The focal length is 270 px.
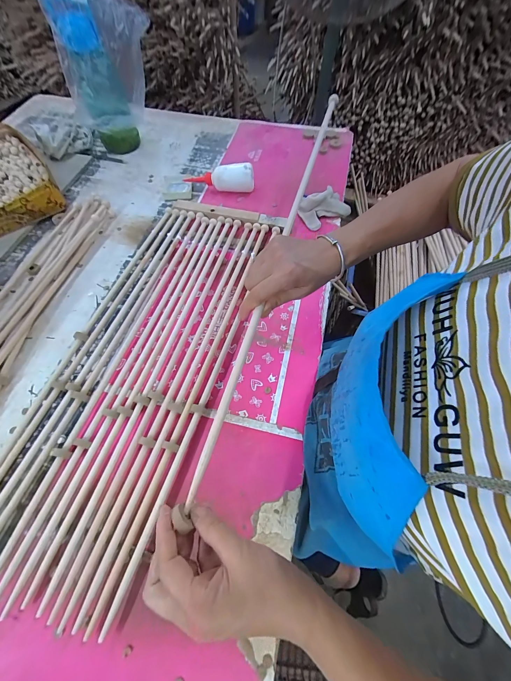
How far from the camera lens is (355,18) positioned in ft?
3.193

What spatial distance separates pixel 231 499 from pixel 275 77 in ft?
5.282

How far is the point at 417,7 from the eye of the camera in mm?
954

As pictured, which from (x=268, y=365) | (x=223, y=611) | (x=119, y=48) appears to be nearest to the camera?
(x=223, y=611)

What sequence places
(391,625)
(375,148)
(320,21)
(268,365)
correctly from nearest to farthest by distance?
(268,365), (391,625), (320,21), (375,148)

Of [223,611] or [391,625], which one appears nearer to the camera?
[223,611]

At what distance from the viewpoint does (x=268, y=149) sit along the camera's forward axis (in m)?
0.779

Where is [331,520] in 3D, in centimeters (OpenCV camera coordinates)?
(10.1, 23.9, 36.0)

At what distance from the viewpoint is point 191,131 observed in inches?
32.34

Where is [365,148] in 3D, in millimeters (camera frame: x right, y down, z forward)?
(534, -931, 1314)

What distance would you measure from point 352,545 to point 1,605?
0.441 meters

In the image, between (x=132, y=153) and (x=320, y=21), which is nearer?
(x=132, y=153)

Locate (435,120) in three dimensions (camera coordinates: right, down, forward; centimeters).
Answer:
(78.3, -96.0, 118.3)

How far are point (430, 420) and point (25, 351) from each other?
0.616 meters

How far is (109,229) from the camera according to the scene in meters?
0.634

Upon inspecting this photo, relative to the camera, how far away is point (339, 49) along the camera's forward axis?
1.052 metres

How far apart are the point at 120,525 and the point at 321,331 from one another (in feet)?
1.389

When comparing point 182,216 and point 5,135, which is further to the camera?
point 5,135

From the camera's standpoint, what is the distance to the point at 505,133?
118.1 centimetres

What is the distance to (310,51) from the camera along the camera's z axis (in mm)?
1105

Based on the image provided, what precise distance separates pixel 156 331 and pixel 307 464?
0.343m

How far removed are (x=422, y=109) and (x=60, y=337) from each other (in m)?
1.600

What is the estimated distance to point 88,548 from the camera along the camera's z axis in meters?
0.345
